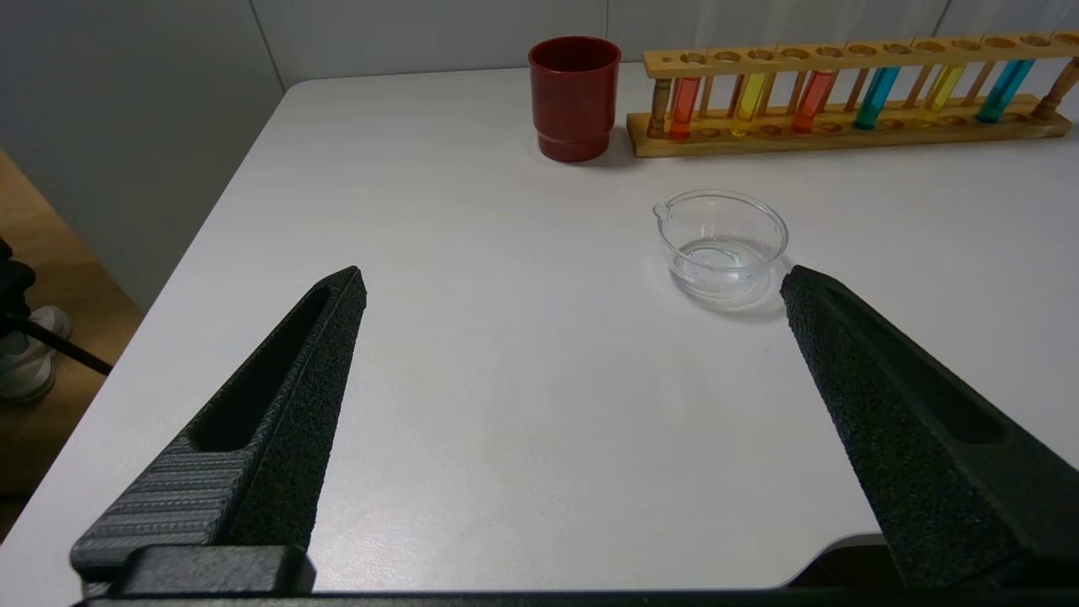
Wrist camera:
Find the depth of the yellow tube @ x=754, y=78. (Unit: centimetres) 47.6 centimetres
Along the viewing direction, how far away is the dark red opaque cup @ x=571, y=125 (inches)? 19.3 inches
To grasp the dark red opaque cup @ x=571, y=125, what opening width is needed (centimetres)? 7.4 centimetres
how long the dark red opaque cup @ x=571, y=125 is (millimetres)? 115 millimetres
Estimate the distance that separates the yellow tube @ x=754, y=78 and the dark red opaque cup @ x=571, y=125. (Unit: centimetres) 16.6 centimetres
